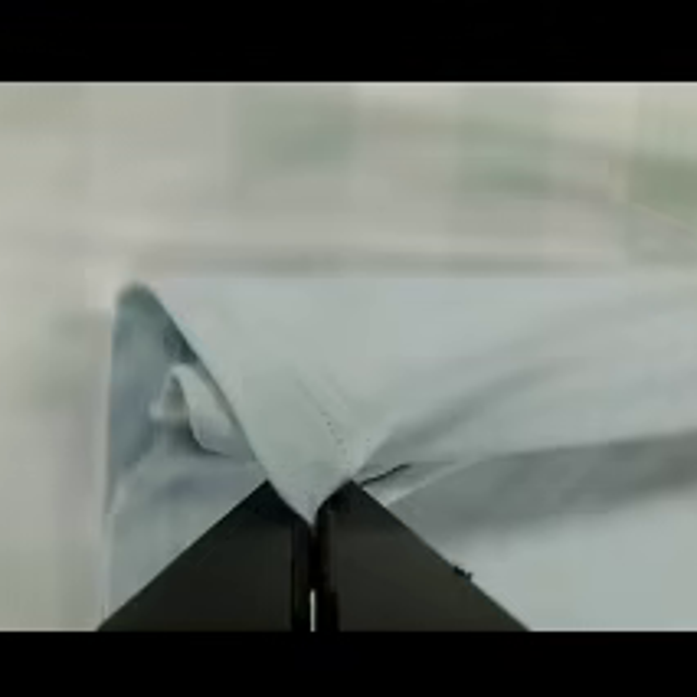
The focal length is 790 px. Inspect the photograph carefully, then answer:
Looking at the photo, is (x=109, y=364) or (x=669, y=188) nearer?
(x=109, y=364)

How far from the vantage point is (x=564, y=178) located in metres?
0.286

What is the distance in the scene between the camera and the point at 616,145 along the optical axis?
0.295 metres

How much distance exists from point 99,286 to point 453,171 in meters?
0.121

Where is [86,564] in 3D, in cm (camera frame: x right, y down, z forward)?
(-7.5, 6.2, 22.2)

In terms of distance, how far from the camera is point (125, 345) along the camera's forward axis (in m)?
0.218

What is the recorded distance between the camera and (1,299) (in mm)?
204

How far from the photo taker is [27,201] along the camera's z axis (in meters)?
0.205

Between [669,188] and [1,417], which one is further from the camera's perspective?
[669,188]

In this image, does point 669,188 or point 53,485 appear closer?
point 53,485

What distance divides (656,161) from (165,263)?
0.635 ft

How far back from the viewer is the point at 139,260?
0.219 metres

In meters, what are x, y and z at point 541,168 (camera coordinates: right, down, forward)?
(0.068, -0.063, 0.280)

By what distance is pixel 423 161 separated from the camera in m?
0.258

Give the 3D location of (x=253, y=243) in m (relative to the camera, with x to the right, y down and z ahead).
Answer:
(-0.028, -0.031, 0.234)

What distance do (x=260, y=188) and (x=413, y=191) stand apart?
2.10 inches

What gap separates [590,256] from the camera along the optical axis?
0.295 metres

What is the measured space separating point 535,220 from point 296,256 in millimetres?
93

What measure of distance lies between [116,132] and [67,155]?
0.049 feet

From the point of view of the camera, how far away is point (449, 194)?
0.264 metres

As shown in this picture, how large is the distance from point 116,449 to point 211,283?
0.183ft
